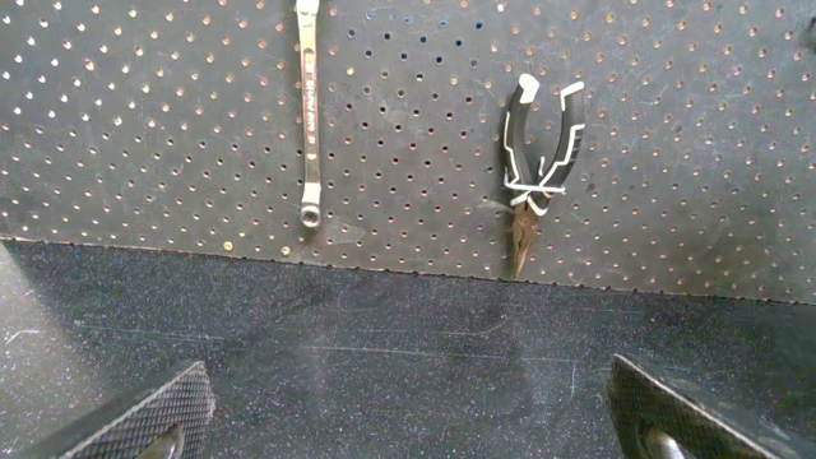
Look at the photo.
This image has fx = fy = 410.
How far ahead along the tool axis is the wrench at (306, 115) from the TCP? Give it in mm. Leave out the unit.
242
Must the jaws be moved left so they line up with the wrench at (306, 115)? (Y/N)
Y.
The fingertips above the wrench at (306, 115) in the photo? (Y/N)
N.
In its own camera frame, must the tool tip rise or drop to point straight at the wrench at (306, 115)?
up
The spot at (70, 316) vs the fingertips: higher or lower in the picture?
Higher.
